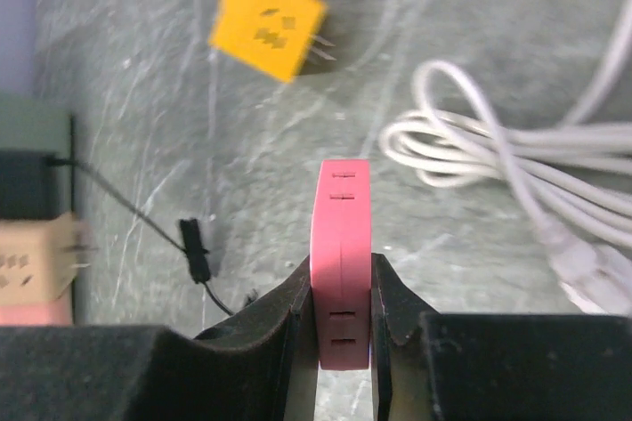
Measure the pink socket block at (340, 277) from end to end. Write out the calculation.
Physical span ≈ 6.9 cm
Edges: (340, 160), (340, 369)
Span in pixels = 369 - 160 = 209 px
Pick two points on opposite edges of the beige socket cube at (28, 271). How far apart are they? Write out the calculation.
Physical span ≈ 5.8 cm
Edges: (28, 221), (28, 303)
Span in pixels = 303 - 221 = 82 px
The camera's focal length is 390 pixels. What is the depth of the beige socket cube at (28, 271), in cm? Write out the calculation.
Depth = focal length × physical span / span in pixels = 390 × 5.8 / 82 = 27.6 cm
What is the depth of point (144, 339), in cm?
3.3
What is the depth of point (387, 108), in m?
0.28
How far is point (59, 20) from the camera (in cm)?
59.7
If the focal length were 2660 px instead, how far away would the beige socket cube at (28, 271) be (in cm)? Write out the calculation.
Depth = focal length × physical span / span in pixels = 2660 × 5.8 / 82 = 188.1 cm
